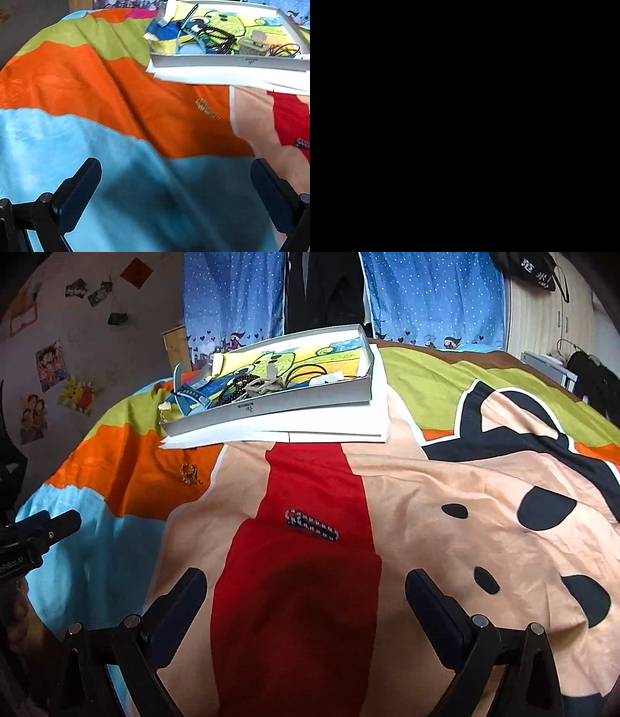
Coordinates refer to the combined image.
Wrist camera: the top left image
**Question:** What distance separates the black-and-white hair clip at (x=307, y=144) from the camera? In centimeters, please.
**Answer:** Close to 21.6 centimeters.

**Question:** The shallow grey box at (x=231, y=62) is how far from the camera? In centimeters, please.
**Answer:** Roughly 27.8 centimeters from the viewpoint.

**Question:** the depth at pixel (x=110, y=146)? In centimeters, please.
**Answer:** Approximately 19.0 centimeters.

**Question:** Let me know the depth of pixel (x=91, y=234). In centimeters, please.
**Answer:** Close to 11.6 centimeters.

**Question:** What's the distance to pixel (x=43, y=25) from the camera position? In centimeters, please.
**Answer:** That's 158.0 centimeters.

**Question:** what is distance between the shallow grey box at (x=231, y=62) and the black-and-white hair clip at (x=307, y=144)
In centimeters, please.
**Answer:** They're about 19.9 centimeters apart.

